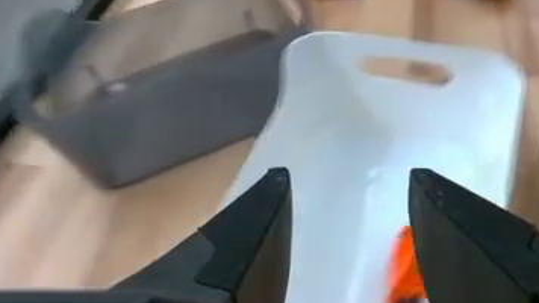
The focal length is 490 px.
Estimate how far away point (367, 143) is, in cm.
34.1
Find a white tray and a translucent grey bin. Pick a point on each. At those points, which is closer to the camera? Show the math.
White tray: pixel (361, 126), depth ≈ 34.8 cm
Translucent grey bin: pixel (149, 88), depth ≈ 29.7 cm
Depths: 29.7 < 34.8
Answer: translucent grey bin
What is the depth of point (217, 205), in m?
0.327
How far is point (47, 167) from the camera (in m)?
0.373
